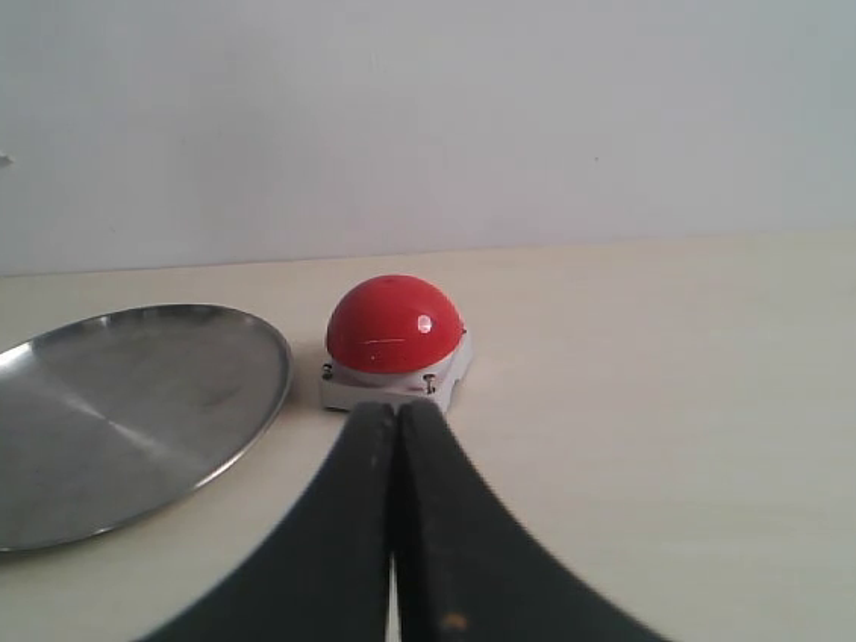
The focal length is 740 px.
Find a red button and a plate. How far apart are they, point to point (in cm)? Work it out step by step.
Red button: at (394, 326), depth ≈ 46.5 cm
Plate: at (0, 445), depth ≈ 49.1 cm
Difference in the image plane ≈ 26.9 cm
Depth difference = 49.1 - 46.5 = 2.6 cm
Total distance = √(difference in the image plane² + depth difference²) = √(26.9² + 2.6²) = 27.0 cm
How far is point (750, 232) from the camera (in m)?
0.670
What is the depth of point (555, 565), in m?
0.074
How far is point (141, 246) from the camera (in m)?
0.745
